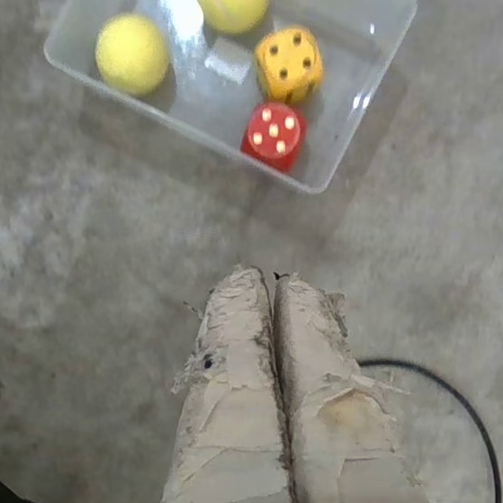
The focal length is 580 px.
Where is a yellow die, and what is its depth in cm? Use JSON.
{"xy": [287, 55], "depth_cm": 49.2}
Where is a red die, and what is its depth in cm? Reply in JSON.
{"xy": [275, 131], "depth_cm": 49.7}
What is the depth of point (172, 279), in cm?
56.3
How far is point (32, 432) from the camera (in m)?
0.580
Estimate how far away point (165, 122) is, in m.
0.548
